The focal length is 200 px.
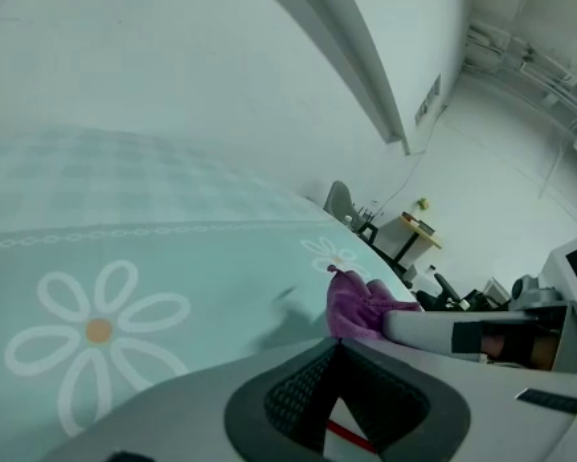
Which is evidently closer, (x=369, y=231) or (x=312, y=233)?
(x=312, y=233)

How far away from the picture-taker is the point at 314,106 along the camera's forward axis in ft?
2.969

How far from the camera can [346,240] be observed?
490 mm

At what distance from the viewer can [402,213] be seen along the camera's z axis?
81.83 inches

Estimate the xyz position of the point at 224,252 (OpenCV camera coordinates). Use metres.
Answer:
(-0.087, 0.028, 0.272)

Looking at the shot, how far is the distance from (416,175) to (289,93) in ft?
6.966

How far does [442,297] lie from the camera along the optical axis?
34.64 inches

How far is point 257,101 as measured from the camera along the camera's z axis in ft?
2.321

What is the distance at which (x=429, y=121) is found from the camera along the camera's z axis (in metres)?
1.808

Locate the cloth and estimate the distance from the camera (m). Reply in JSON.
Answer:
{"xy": [357, 306], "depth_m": 0.149}

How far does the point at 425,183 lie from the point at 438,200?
0.913 feet

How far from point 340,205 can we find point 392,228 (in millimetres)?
1569

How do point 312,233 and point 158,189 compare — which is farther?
point 312,233

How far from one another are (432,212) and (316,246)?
94.96 inches

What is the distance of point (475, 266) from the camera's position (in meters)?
1.776

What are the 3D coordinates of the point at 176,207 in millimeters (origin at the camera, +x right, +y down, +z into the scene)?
(-178, -38, 312)

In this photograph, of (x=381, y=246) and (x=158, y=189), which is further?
(x=381, y=246)

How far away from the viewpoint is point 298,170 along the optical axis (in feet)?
3.787
